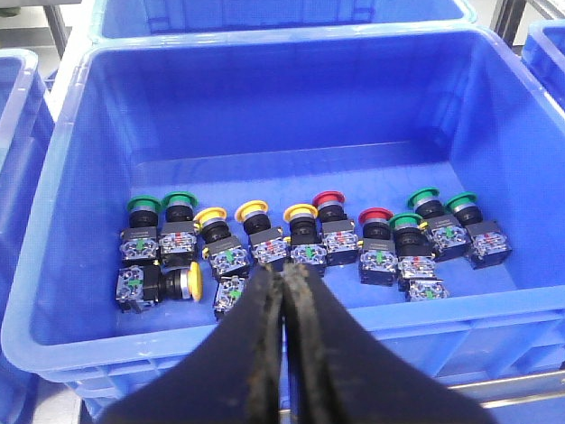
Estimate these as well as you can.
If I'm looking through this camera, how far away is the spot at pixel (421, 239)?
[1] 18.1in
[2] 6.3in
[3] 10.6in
1
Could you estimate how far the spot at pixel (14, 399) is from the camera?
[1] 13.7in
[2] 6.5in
1
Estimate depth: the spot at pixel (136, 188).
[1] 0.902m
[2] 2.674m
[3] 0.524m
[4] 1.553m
3
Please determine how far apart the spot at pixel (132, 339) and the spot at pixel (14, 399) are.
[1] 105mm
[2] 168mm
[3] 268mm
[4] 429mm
2
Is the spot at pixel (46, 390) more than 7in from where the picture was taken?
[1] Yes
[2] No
1
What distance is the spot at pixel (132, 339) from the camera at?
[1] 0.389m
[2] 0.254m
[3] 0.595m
2
